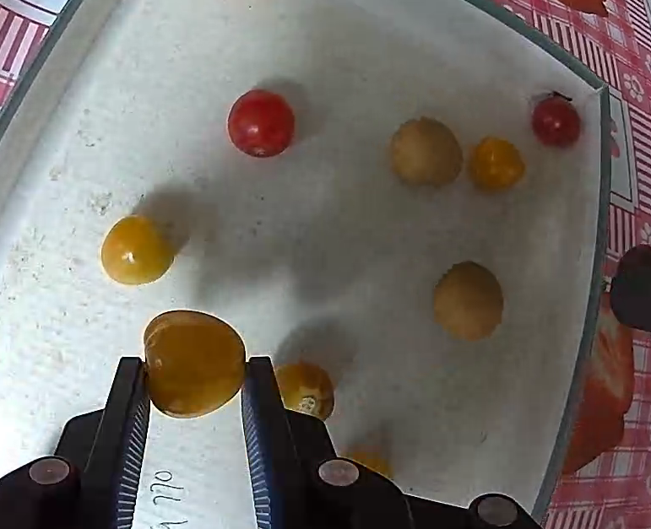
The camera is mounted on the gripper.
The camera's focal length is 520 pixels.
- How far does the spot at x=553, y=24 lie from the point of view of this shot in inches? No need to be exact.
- 10 inches
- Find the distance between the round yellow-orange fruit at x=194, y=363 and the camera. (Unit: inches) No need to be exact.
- 4 inches
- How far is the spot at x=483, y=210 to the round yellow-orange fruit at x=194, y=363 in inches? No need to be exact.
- 6 inches
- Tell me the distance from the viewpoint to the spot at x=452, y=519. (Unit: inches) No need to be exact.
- 3 inches
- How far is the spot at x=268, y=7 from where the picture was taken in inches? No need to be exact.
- 8 inches
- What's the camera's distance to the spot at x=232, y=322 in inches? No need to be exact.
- 6 inches
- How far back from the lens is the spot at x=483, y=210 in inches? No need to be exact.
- 8 inches
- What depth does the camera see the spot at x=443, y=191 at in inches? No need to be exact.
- 8 inches
